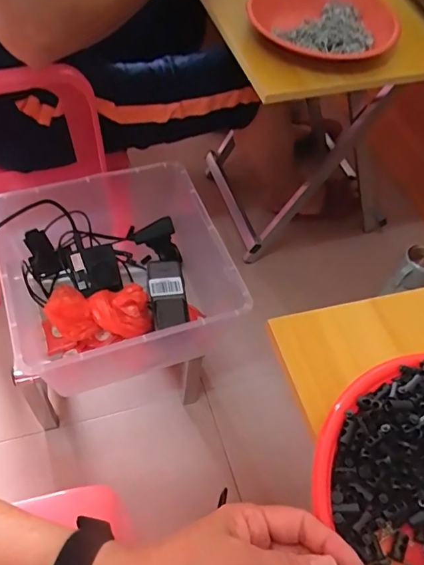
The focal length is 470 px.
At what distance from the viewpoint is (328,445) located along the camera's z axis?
1.087 feet

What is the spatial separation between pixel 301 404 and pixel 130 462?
589 mm

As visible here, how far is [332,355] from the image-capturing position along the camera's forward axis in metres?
0.417

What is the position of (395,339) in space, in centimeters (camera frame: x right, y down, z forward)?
(16.9, 5.3, 43.5)

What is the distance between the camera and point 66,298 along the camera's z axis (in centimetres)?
64.4

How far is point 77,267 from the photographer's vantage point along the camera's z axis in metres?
0.725

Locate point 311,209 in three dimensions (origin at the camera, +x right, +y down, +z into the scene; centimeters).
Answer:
(25.5, -18.6, 123.3)

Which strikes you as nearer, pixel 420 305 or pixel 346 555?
pixel 346 555

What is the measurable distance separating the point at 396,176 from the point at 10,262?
1.014m

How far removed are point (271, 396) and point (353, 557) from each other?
680mm

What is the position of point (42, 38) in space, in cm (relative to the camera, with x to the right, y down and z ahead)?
(-18.5, -26.5, 52.2)

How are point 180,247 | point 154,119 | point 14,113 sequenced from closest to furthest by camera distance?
point 14,113 < point 154,119 < point 180,247

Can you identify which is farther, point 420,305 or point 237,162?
point 237,162

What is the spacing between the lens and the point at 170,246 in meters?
0.823

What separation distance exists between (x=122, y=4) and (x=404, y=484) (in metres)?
0.576

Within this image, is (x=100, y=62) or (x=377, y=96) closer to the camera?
(x=100, y=62)

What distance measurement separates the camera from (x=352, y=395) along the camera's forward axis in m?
0.356

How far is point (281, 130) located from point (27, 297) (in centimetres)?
69.8

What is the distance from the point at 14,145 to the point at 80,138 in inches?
3.95

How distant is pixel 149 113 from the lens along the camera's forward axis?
74.4 cm

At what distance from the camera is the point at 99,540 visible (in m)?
0.265

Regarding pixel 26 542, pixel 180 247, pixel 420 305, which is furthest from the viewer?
pixel 180 247

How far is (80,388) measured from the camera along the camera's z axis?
64.1cm
